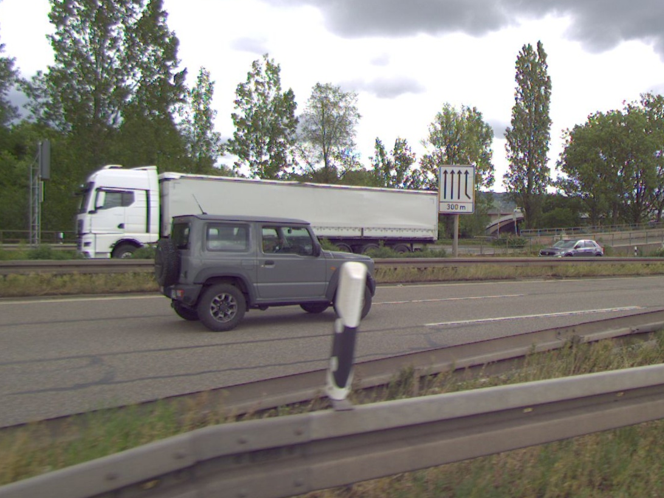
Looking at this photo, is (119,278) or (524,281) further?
(524,281)

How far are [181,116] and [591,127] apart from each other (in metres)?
43.4

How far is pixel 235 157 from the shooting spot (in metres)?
49.7

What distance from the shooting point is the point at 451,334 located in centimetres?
870

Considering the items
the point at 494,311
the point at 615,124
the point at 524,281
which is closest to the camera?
the point at 494,311

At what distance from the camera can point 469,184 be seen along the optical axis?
66.2 feet

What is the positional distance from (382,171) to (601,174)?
1251 inches

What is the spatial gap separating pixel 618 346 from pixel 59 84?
3760cm

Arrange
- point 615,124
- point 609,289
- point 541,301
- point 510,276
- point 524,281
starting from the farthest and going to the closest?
point 615,124 → point 510,276 → point 524,281 → point 609,289 → point 541,301

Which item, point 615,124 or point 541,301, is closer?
point 541,301

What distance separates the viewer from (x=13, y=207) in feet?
140

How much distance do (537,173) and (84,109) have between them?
4257cm

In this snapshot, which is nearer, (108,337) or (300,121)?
(108,337)

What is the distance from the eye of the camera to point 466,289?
15777mm

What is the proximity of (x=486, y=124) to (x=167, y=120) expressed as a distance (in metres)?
36.2

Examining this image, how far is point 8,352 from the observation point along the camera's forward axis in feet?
25.0

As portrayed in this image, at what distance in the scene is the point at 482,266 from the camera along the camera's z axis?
66.3 feet

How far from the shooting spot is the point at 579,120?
216 feet

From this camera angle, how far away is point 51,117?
38875mm

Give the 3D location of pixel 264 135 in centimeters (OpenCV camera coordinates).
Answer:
(-542, -904, 5056)

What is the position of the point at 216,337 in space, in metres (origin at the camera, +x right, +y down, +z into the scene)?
(-1.56, 1.17, 8.55)

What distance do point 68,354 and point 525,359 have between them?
206 inches

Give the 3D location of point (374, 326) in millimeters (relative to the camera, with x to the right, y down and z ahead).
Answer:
(680, 1165, 9411)
